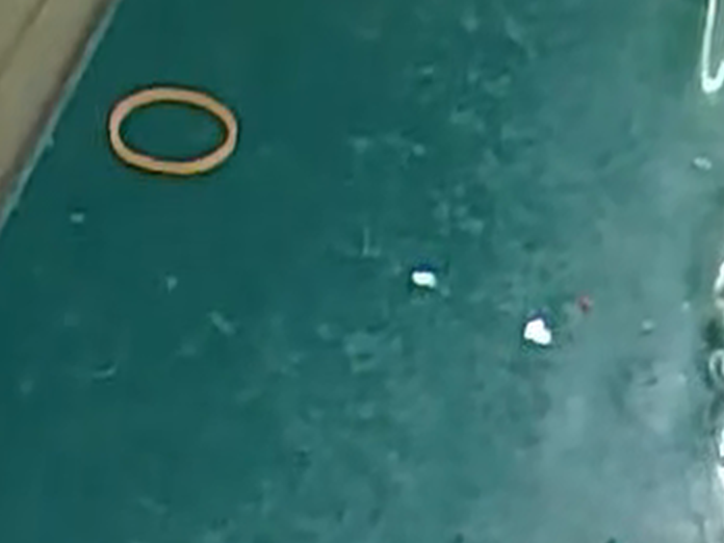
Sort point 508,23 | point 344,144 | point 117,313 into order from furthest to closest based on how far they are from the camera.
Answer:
point 508,23 > point 344,144 > point 117,313

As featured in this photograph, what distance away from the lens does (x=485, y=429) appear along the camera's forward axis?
36.3cm

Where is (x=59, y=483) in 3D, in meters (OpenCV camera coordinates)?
(-0.064, 0.045, 0.343)

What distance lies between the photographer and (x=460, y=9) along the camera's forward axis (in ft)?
1.54

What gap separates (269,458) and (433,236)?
8.4cm

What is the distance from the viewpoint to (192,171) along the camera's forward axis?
41.6 cm

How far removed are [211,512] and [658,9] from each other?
233 mm

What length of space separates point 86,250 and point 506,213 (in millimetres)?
106

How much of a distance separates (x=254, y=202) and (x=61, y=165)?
0.05 metres

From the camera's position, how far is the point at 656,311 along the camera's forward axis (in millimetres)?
395

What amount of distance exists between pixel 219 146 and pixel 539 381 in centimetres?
10.8

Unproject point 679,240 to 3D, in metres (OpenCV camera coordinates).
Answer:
(0.080, -0.008, 0.415)

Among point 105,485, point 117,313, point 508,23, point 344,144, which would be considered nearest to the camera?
point 105,485

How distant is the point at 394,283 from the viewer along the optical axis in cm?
39.3

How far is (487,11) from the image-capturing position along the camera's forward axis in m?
0.48

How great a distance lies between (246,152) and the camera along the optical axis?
427 mm

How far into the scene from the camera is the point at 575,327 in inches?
15.34

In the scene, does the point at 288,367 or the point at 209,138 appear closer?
the point at 288,367

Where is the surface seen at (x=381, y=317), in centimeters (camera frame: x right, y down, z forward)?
(0.5, 1.1, 38.3)

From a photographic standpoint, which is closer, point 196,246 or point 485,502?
point 485,502

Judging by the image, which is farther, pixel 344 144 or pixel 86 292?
pixel 344 144

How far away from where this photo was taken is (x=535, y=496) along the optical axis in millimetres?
350

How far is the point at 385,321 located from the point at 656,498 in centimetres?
7.5
